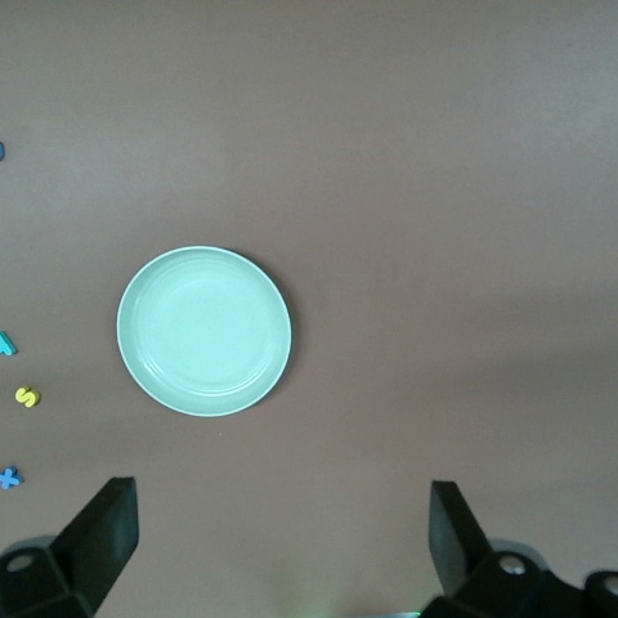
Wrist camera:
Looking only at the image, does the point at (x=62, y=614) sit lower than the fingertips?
yes
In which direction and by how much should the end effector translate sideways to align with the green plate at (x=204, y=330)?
122 mm to the left
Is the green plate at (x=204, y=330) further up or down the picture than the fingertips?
up
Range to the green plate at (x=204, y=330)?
582 mm
